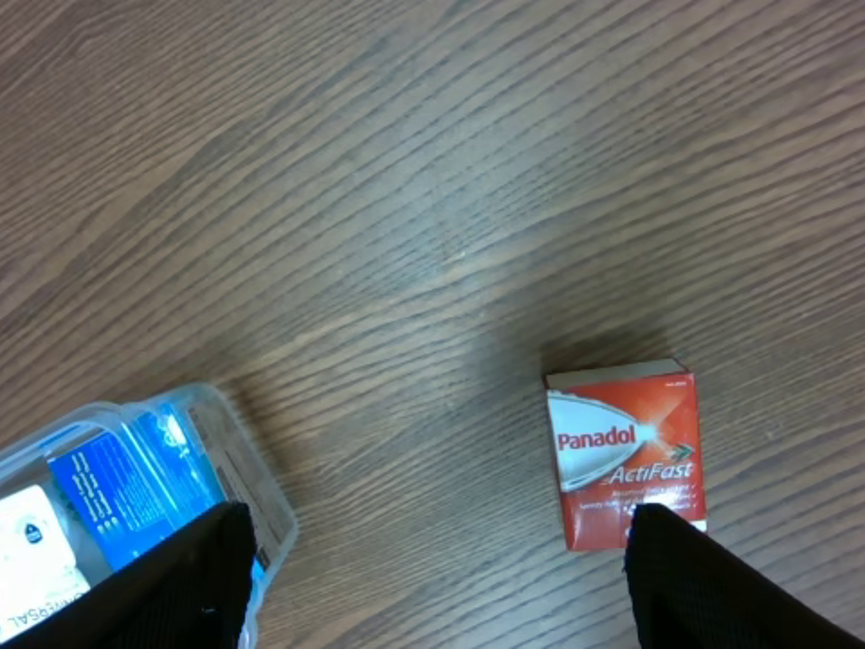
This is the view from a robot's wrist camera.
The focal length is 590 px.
If every pixel's y were replaced by height minus y, which side would the red box at (x=622, y=408) land on, right or left?
Right
Would the left arm have the shorter reach to the container at (x=105, y=480), if arms stood at the photo's left and right edges?
Yes
